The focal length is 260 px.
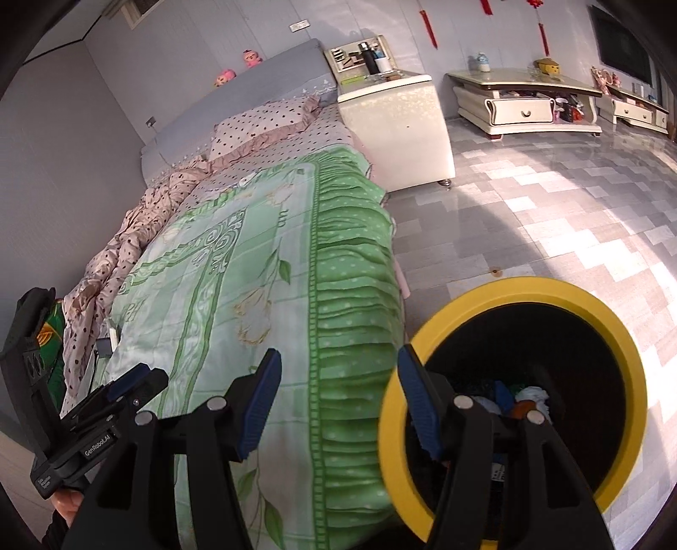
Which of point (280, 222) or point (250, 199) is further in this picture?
point (250, 199)

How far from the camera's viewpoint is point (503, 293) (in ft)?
0.74

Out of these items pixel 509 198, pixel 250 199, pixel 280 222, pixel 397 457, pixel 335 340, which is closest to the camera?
pixel 397 457

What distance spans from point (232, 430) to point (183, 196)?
182.4cm

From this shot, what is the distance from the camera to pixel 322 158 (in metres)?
0.66

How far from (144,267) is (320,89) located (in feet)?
5.23

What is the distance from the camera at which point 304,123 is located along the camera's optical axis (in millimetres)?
1280

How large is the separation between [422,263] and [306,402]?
84.6 cm

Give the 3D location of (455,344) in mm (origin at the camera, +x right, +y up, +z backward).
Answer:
(121, -58, -247)

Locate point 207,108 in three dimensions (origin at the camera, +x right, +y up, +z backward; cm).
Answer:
(-109.8, 150.6, -158.2)

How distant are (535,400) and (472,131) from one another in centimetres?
203.3

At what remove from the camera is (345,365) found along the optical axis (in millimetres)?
280

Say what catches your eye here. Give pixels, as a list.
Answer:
- yellow-rimmed round trash bin (593, 312)

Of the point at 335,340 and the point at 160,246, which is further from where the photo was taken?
the point at 160,246

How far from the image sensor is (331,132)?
1012 mm

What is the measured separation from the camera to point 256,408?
8.6 cm

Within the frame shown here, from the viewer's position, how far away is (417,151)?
1.08 meters

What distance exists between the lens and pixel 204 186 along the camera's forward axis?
4.547ft
